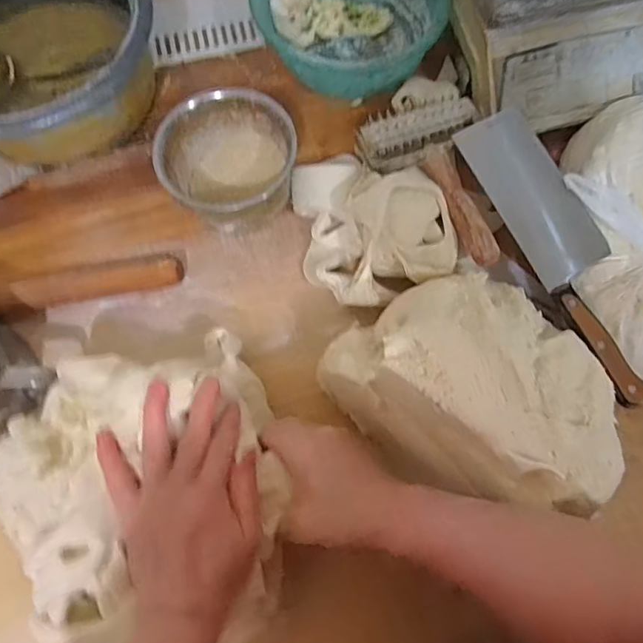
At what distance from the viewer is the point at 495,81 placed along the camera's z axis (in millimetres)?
521

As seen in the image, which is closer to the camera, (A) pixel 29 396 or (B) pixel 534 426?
(B) pixel 534 426

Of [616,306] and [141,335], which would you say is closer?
[616,306]

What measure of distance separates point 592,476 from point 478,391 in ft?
0.357

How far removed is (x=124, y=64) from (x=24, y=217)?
0.656ft

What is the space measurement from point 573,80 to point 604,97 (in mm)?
42

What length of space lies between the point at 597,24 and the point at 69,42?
0.572 metres

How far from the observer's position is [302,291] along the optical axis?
553mm

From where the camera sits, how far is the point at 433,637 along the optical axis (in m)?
0.487

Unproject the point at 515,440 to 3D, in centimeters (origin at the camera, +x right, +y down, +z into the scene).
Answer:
(14.7, 8.9, 39.6)

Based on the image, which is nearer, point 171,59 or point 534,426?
point 534,426

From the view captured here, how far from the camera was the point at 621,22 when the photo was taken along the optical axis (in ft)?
1.648

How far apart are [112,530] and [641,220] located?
0.517m

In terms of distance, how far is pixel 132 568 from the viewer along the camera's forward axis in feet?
1.337

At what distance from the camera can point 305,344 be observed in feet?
1.776

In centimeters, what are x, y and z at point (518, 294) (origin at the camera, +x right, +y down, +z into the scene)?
(18.6, -2.5, 48.6)

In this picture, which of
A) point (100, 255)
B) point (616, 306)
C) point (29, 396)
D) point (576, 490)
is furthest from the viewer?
point (100, 255)

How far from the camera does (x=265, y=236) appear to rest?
57.3 cm

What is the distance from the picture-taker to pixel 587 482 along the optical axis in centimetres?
39.7

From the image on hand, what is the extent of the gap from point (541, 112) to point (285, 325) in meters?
0.355

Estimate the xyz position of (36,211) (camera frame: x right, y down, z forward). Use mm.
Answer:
(-298, -117, 586)

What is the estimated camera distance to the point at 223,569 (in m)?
0.388

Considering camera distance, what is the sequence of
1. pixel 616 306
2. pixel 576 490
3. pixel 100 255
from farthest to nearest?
pixel 100 255 > pixel 616 306 > pixel 576 490
